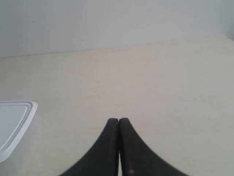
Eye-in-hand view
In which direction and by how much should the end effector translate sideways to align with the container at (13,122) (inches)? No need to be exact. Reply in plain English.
To be in line with the container at (13,122), the fingertips should slide 7 inches to the left.
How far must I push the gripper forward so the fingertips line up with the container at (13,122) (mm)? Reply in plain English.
Along the tool axis, the container at (13,122) sits beyond the tool tip by 173 millimetres.
